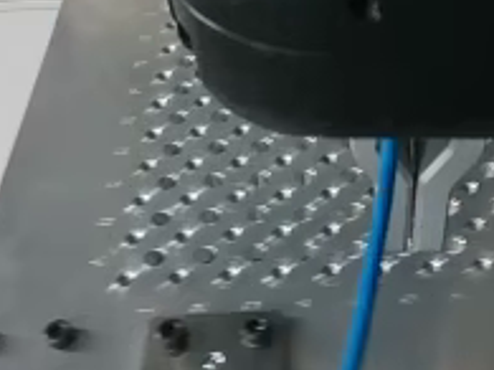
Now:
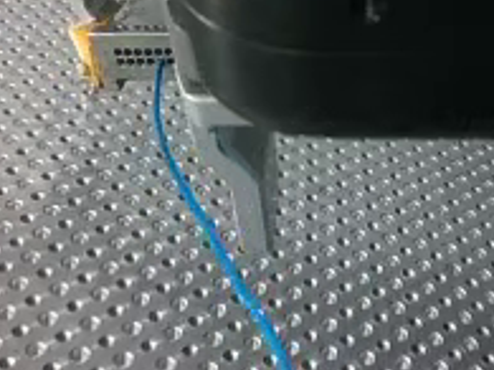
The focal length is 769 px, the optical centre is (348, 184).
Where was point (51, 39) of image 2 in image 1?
out of view
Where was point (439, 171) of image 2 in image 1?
out of view
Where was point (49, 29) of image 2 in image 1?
out of view
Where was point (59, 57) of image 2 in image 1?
out of view
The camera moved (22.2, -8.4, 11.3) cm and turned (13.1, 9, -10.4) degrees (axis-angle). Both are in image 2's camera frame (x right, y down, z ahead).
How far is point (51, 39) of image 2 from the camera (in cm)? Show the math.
Match in image 1: out of view, so can't triangulate
Estimated depth ≈ 59.4 cm
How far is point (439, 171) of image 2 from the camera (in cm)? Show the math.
Match in image 1: out of view, so can't triangulate
Estimated depth ≈ 57.0 cm
